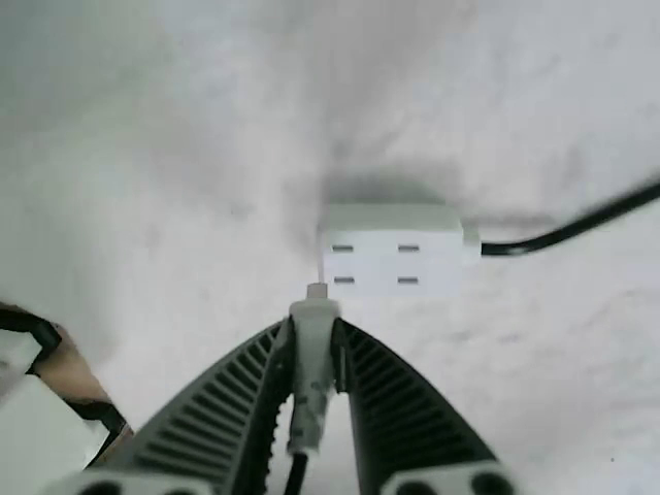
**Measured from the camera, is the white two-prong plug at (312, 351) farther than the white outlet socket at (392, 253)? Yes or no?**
no

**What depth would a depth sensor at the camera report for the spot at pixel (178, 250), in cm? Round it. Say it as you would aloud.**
nineteen centimetres

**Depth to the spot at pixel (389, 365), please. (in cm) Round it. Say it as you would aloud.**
eleven centimetres

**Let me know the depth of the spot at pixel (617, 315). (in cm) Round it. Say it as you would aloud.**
nineteen centimetres

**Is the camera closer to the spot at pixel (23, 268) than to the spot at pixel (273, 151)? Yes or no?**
no

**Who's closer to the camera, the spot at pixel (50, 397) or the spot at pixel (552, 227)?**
the spot at pixel (552, 227)

